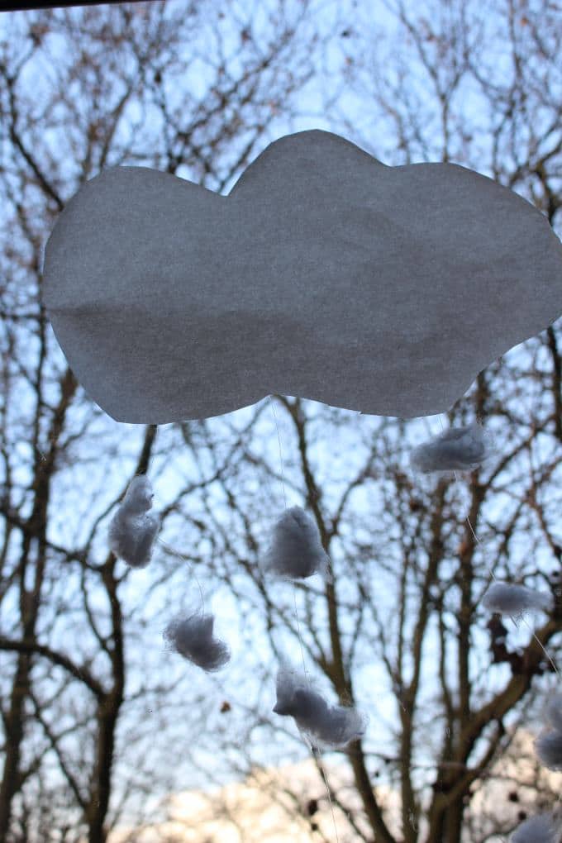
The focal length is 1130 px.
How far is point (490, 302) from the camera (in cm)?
59.4
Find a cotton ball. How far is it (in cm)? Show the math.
Pixel: (316, 712)
Edge pixels: (276, 685), (356, 740)
Apparent size = sqrt((356 - 276)**2 + (740 - 685)**2) = 97 px
Physical size ~ 5.0 cm
Depth = focal length * physical size / apparent size = 1130 * 5.0 / 97 = 58.2 cm
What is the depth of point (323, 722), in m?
0.58
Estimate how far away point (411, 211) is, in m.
0.60
